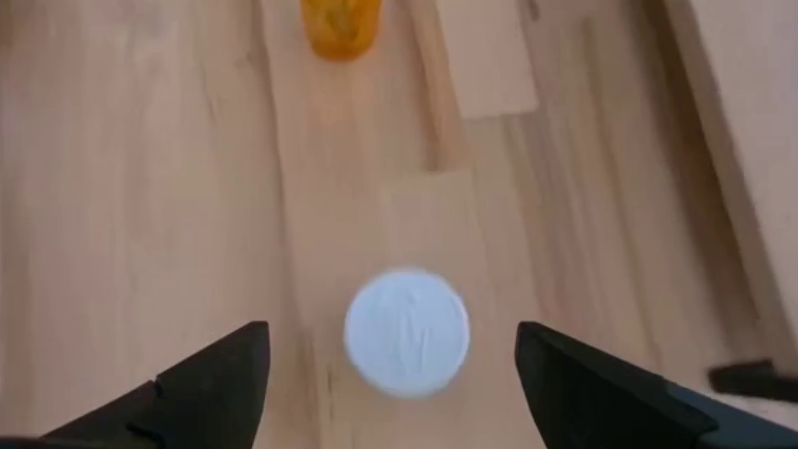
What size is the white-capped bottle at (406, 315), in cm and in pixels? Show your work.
Physical size ≈ 3.8 cm
Endpoints: (406, 270), (406, 398)
Size in the image = 398 − 270 = 128 px
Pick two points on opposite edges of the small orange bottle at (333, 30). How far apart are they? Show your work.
Physical size ≈ 3.6 cm
Endpoints: (305, 30), (378, 30)
Size in the image = 378 − 305 = 73 px
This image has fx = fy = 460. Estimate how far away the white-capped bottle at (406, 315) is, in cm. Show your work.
Depth = focal length × physical size / size in the image = 460 × 3.8 / 128 = 13.7 cm
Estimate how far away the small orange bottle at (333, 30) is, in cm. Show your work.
Depth = focal length × physical size / size in the image = 460 × 3.6 / 73 = 22.7 cm
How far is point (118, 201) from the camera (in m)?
0.226
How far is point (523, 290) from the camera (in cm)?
22.1
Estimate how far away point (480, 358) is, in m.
0.215
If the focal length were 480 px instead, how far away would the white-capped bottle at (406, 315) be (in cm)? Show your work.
Depth = focal length × physical size / size in the image = 480 × 3.8 / 128 = 14.2 cm
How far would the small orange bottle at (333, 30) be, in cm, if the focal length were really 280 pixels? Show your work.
Depth = focal length × physical size / size in the image = 280 × 3.6 / 73 = 13.8 cm
